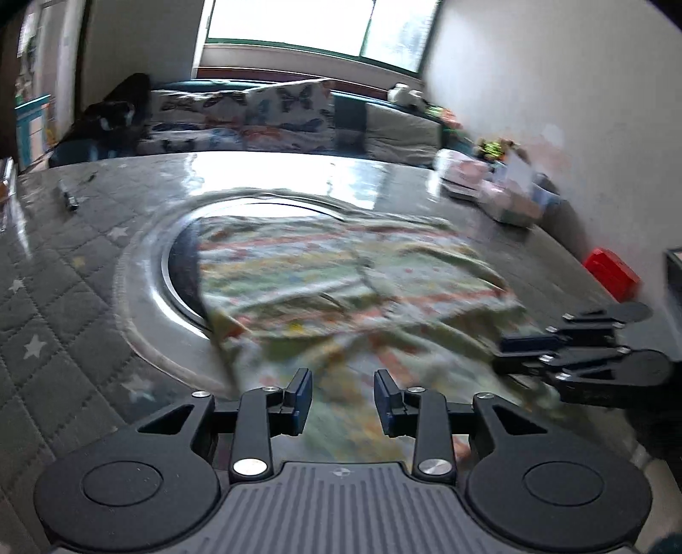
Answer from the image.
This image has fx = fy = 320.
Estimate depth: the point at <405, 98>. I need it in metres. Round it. 2.0 meters
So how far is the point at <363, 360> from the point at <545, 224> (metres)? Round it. 2.0 meters
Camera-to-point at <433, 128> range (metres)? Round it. 2.0 meters
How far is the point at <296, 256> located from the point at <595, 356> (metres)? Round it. 0.3 meters
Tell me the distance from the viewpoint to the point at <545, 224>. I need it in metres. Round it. 1.7 meters
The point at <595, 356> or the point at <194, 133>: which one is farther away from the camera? The point at <194, 133>
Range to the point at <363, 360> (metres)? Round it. 0.2 meters
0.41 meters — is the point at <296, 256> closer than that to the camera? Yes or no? Yes
